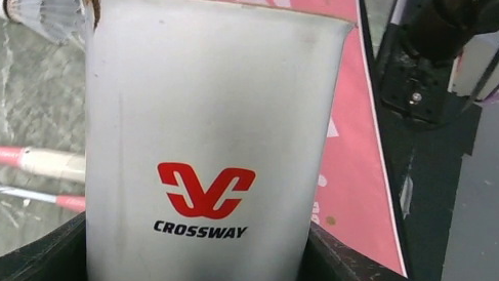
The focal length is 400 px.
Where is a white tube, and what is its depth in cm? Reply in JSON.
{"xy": [210, 93], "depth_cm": 7.7}
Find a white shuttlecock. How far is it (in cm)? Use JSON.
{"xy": [48, 8], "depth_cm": 40.6}
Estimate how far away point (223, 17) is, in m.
0.073
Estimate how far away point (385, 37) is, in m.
0.463
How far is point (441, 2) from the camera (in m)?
0.392
